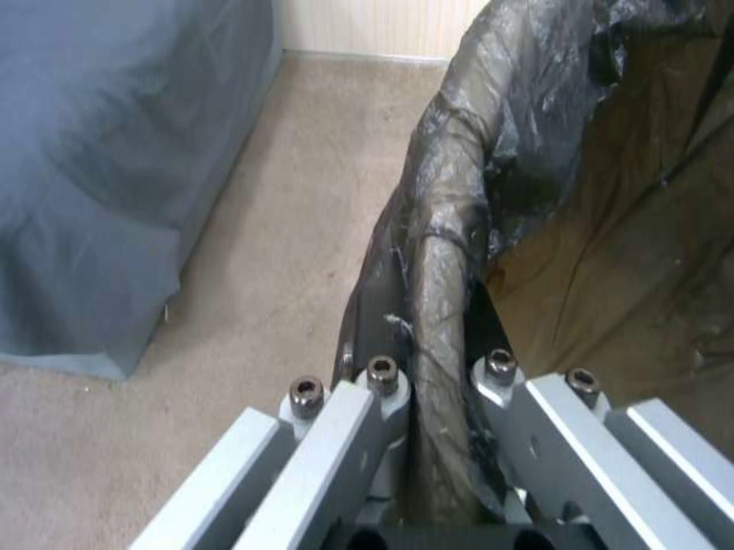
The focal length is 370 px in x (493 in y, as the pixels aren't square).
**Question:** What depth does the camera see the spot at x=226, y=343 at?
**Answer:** It's about 58.2cm away.

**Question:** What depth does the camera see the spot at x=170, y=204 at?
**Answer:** It's about 51.2cm away.

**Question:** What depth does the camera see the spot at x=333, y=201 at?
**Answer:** It's about 73.3cm away.

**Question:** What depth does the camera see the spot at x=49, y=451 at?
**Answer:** It's about 50.2cm away.

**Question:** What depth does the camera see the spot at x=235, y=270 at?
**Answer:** It's about 65.4cm away.

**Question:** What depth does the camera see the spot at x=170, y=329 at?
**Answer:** It's about 59.6cm away.

